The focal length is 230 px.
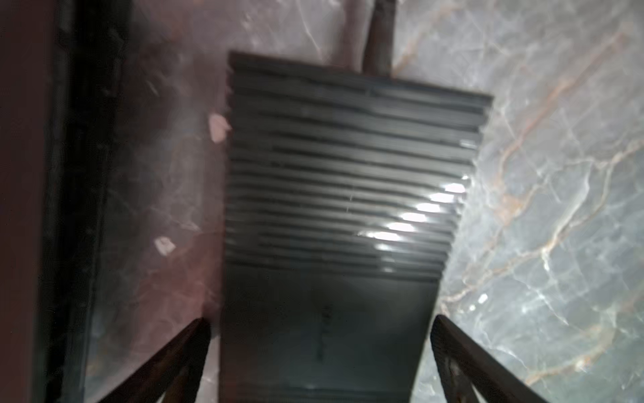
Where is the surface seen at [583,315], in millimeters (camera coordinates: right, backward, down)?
(126, -108, 51)

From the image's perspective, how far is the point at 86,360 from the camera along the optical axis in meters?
0.098

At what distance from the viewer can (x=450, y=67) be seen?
0.265ft

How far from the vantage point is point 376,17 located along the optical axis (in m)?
0.076

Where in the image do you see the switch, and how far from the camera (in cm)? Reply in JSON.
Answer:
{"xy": [348, 175], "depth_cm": 6.0}

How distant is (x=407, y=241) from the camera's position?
0.066 metres

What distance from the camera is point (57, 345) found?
0.256 ft

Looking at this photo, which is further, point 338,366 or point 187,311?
point 187,311

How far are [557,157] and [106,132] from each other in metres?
0.167

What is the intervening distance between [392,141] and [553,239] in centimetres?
9.6

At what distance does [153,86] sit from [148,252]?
58 mm

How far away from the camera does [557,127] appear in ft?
0.287

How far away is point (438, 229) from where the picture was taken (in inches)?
2.57

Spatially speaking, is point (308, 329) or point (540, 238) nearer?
point (308, 329)

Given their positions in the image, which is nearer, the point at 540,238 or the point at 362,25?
the point at 362,25

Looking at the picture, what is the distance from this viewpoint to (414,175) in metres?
0.061

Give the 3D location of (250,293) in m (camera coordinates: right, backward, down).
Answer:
(-0.020, -0.067, 0.025)

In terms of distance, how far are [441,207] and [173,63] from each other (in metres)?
0.095
